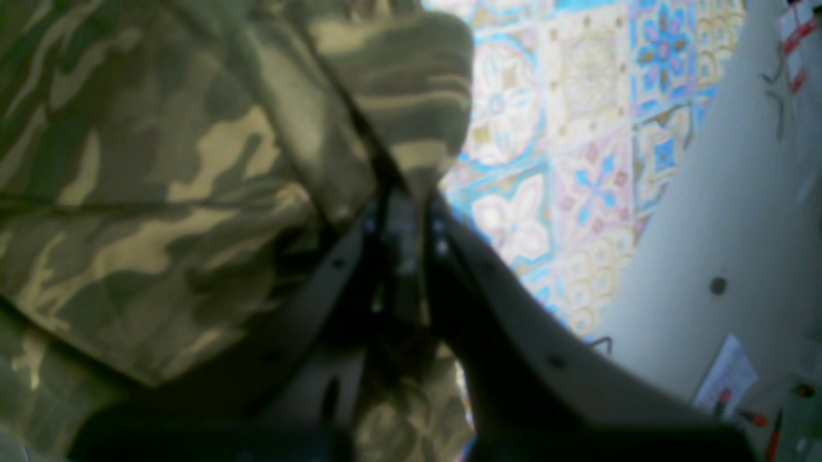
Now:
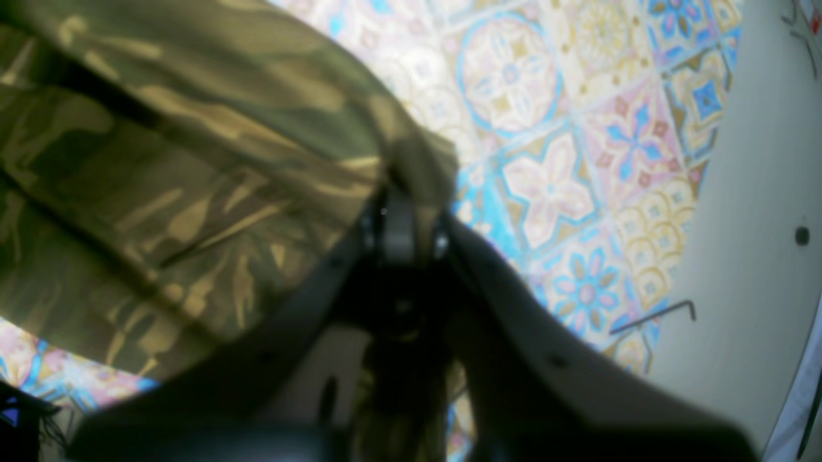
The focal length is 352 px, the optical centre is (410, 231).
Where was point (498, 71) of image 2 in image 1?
[484, 99]
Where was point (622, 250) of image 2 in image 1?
[565, 290]
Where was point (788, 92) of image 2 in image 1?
[731, 157]
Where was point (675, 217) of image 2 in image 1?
[616, 262]
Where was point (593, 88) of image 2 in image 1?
[571, 131]
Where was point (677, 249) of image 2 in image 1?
[610, 291]
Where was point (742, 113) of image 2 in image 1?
[690, 172]
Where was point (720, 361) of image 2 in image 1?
hidden
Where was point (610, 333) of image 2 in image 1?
hidden
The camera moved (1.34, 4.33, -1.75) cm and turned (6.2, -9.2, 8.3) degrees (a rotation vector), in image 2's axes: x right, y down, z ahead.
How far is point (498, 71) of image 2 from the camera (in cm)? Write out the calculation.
In image 1: (484, 99)
Lens distortion: small
With the camera's turn undone = (484, 99) rotated by (-6.2, 9.2, -8.3) degrees = (524, 123)
Disparity in y = 123 - 71 = 52 px
Pixels from centre = 123 - 231 = -108 px
Depth = (focal length * move down - pixels from centre * move ahead) / disparity = (352 * 4.33 - (-108) * (-1.75)) / 52 = (1524.16 - 189) / 52 = 1335.16 / 52 = 25.7 cm
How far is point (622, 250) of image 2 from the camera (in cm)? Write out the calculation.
In image 1: (565, 290)
Lens distortion: small
With the camera's turn undone = (565, 290) rotated by (-6.2, 9.2, -8.3) degrees = (654, 307)
Disparity in y = 307 - 250 = 57 px
Pixels from centre = 307 - 231 = 76 px
Depth = (focal length * move down - pixels from centre * move ahead) / disparity = (352 * 4.33 - 76 * (-1.75)) / 57 = (1524.16 - (-133)) / 57 = 1657.16 / 57 = 29.1 cm
